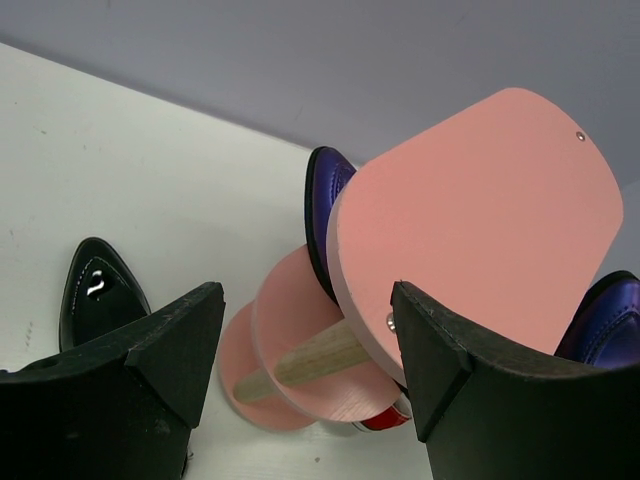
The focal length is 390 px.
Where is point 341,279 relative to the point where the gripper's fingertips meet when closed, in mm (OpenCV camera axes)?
(16, 2, 67)

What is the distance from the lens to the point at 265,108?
0.66 meters

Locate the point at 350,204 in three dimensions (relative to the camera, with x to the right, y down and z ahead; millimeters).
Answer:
(17, -25, 239)

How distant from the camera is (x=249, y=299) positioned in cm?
56.1

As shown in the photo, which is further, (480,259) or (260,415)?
(260,415)

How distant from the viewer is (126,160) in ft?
1.87

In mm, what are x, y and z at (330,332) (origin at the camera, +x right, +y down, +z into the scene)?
(5, 57, 256)

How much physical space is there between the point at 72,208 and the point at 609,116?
0.84 meters

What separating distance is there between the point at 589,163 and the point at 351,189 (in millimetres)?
311

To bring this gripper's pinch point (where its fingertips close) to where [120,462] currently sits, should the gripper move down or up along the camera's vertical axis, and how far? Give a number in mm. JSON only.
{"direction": "down", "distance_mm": 27}

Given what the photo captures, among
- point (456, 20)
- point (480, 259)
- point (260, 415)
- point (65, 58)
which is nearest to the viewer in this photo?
point (480, 259)

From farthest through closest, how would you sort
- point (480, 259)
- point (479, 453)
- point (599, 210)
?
point (599, 210) > point (480, 259) > point (479, 453)

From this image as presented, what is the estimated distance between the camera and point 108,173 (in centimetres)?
54.9

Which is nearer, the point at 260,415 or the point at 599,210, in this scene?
the point at 599,210

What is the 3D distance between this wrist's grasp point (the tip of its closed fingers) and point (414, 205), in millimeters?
138

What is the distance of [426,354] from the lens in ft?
0.35

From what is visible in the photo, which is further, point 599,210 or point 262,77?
point 262,77

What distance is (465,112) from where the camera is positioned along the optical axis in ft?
1.12

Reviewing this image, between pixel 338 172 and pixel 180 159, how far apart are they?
324mm

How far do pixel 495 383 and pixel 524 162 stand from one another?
13.21 inches

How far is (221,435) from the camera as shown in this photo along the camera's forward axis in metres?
0.47

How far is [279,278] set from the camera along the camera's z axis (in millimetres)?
382

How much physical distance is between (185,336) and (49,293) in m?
0.45

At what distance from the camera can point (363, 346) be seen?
220 mm

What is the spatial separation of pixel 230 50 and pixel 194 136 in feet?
0.49

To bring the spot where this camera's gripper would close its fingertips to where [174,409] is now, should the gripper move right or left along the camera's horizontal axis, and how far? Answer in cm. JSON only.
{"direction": "left", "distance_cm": 3.3}

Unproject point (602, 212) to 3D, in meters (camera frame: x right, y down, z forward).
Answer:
(0.268, -0.032, 0.371)
